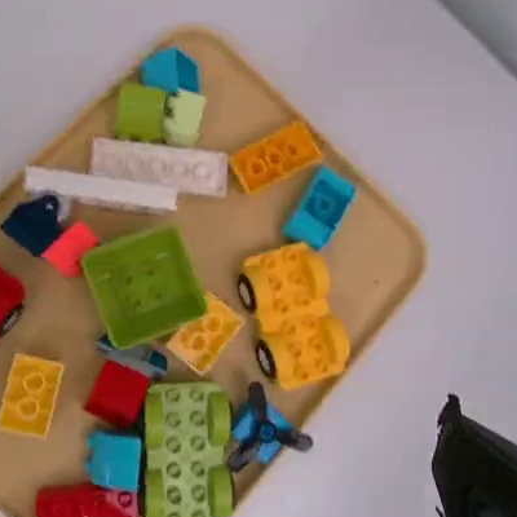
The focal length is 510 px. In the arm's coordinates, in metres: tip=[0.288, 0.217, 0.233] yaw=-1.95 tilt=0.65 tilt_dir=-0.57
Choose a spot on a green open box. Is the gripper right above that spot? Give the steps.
Green open box: pixel (145, 286)
Going straight down, the gripper lands at: (138, 381)
Error right in the picture ~ 0.004 m
Error up in the picture ~ 0.062 m
Picture right, in the arm's axes = (cos(yaw), sin(yaw)) = (cos(-1.95), sin(-1.95)) = (-0.370, -0.929)
Picture up, in the arm's axes = (-sin(yaw), cos(yaw)) = (0.929, -0.370)
Move = error right * picture right + error up * picture up = 0.004 * (-0.370, -0.929) + 0.062 * (0.929, -0.370) = (0.056, -0.027) m
Target = tip + move = (0.288, 0.217) + (0.056, -0.027) = (0.344, 0.190) m
Distance to move = sqrt(0.056**2 + (-0.027)**2) = 0.062 m
Lined up (within 0.02 m)? 0.062 >= 0.02, so no
